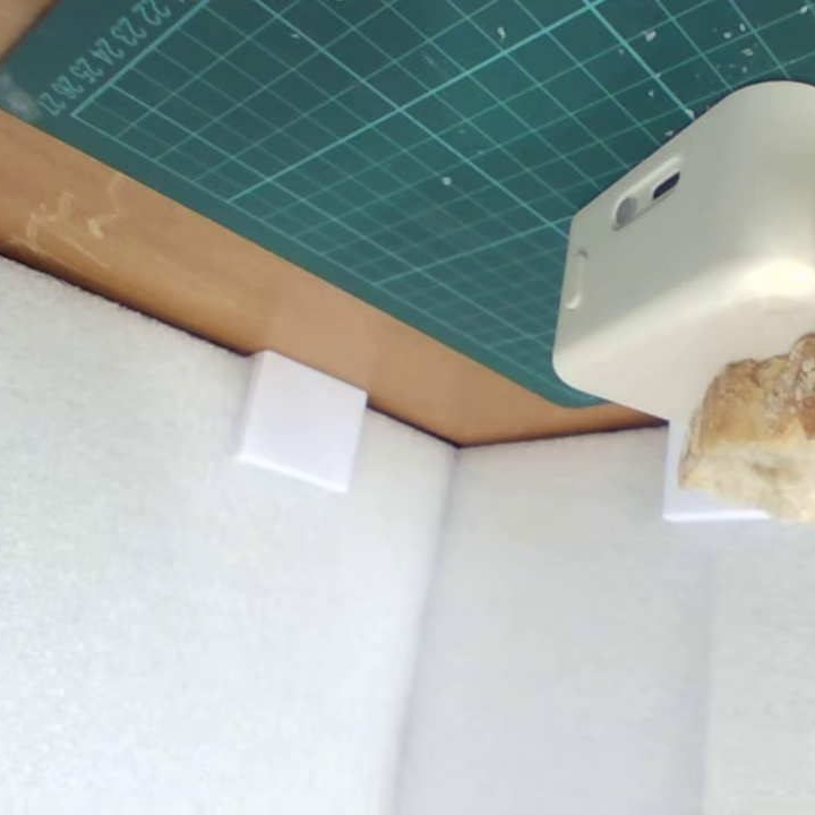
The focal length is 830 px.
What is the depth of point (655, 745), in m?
0.436
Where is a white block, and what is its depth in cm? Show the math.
Position in the image: (301, 420)
Edge pixels: (245, 403), (357, 439)
Apparent span = √((357 − 245)² + (439 − 403)²) = 118 px
Real span ≈ 7.5 cm
Distance = focal length × real span / apparent span = 830 × 7.5 / 118 = 52.8 cm
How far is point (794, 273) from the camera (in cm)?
21.1
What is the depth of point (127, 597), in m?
0.432
